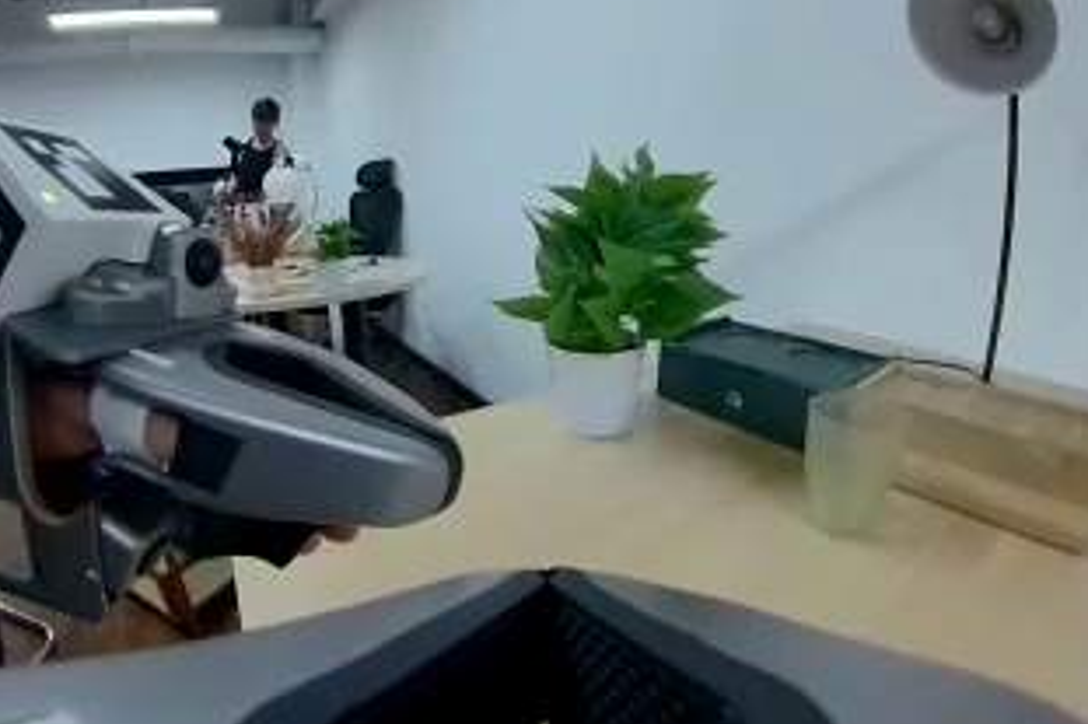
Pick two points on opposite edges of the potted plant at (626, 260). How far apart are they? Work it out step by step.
True size ~ 22.9 cm
Edge pixels: (551, 353), (699, 171)
Size in pixels = sqrt((699 - 551)**2 + (353 - 171)**2) = 235 px
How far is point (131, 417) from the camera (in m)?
0.123
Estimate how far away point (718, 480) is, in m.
0.447
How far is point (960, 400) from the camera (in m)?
0.399
